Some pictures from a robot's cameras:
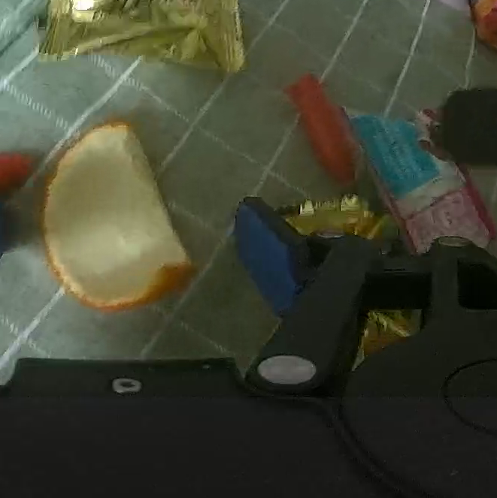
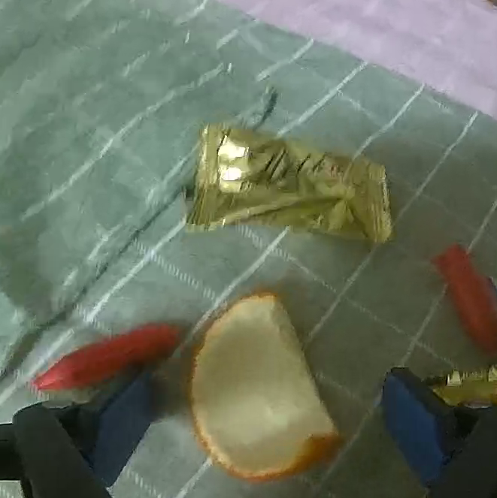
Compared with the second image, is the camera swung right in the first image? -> yes
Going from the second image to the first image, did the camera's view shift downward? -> yes
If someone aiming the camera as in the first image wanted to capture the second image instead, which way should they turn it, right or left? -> left
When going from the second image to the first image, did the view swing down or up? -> down
